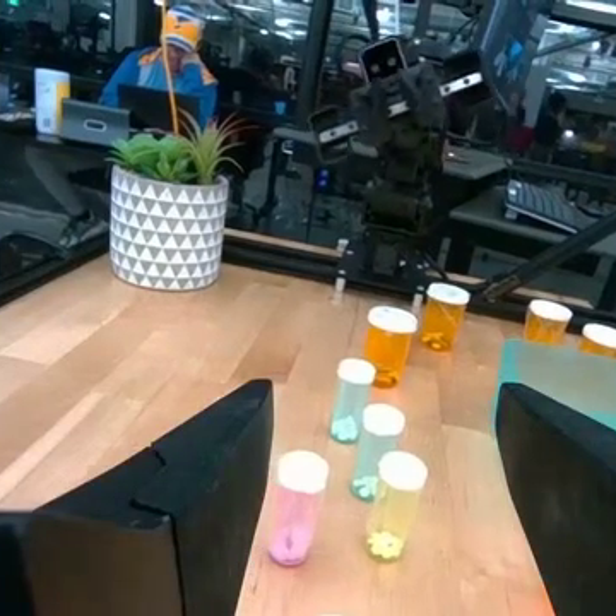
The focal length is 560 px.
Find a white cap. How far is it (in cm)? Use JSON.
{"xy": [404, 471], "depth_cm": 31.1}
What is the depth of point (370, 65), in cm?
58.3
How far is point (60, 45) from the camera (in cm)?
284.6
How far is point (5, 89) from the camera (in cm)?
209.5
